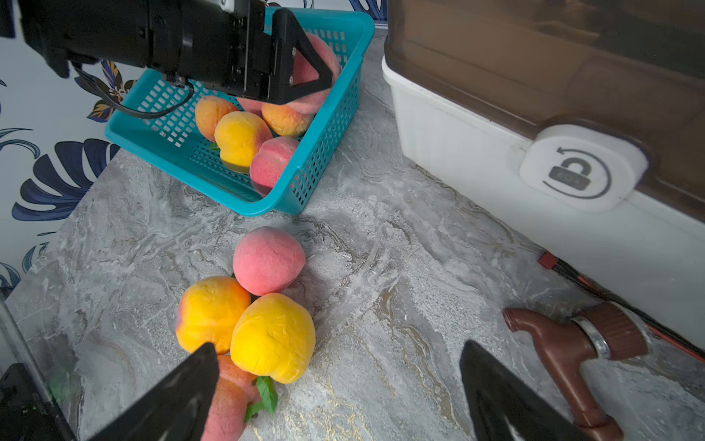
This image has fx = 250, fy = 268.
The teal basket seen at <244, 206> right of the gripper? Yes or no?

no

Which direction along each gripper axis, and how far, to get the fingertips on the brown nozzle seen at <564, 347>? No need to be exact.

18 centimeters to the right, 9 centimeters down, 7 centimeters forward

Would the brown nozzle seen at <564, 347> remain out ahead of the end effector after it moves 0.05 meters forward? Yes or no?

yes

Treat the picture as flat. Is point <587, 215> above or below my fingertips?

above

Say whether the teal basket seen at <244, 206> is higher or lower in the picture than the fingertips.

higher

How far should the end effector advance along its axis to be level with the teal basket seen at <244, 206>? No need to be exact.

16 centimeters

